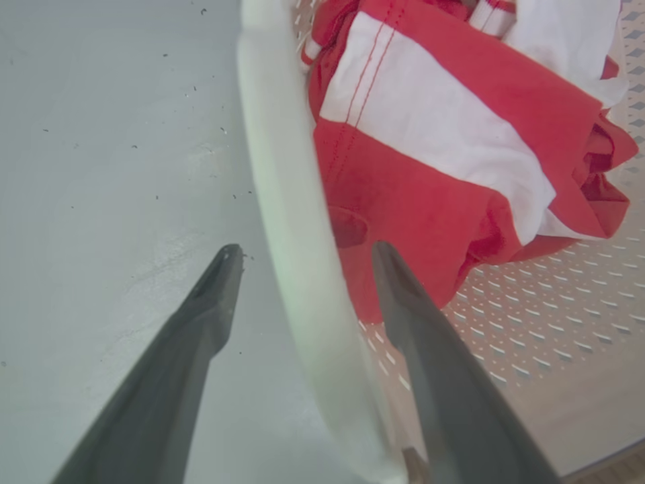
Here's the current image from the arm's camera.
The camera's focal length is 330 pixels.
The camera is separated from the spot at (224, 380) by 10.3 inches.
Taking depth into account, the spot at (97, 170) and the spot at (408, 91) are 7.9 inches apart.
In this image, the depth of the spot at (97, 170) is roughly 8.3 inches.
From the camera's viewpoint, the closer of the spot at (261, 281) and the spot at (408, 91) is the spot at (408, 91).
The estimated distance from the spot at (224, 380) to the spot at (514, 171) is 9.8 inches.
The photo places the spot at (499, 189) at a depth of 6.9 inches.
